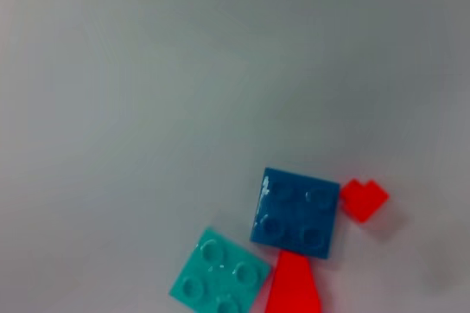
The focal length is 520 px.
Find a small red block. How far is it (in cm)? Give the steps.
Pixel: (364, 197)
Edge pixels: (346, 213), (376, 182)
Span in pixels = √((376 - 346)² + (213 - 182)²) = 43 px
Real span ≈ 1.7 cm
Distance = focal length · real span / span in pixels = 520 · 1.7 / 43 = 20.6 cm
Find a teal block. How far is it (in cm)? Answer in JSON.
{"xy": [219, 275], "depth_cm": 20.9}
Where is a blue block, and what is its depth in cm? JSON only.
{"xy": [297, 213], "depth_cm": 20.9}
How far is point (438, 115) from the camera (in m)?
0.227
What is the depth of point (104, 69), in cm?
24.4
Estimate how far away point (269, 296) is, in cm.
20.6
